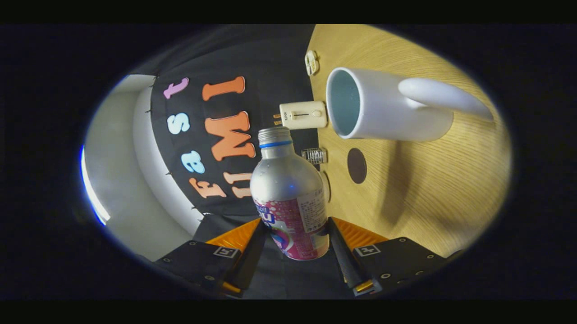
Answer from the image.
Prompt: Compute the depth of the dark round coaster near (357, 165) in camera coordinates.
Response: 34.9 cm

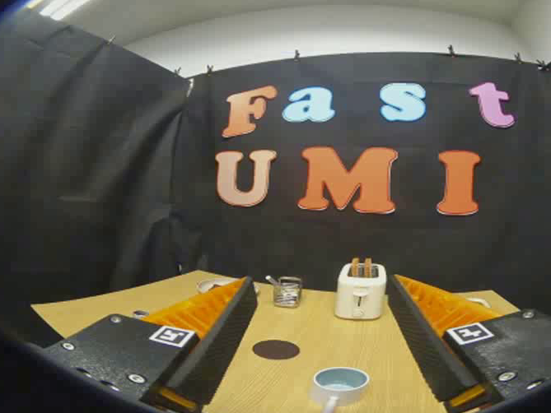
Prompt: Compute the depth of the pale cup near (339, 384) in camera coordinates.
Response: 39.3 cm

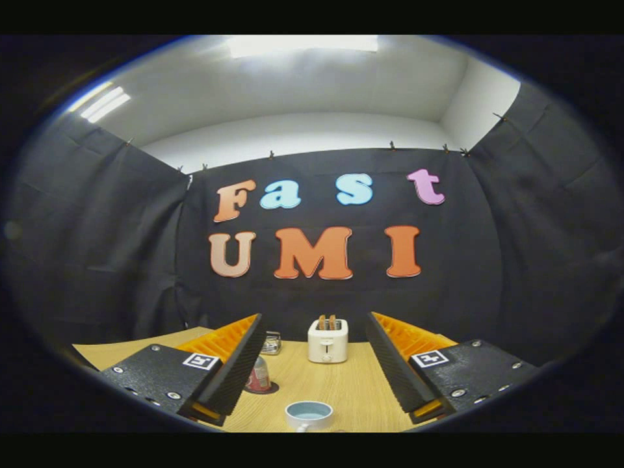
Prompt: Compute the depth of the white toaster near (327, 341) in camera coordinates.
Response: 60.7 cm

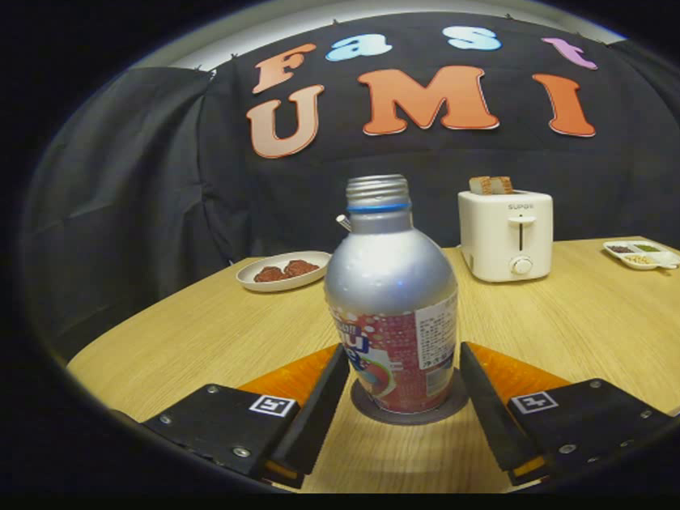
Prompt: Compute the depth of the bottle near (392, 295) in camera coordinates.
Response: 10.8 cm

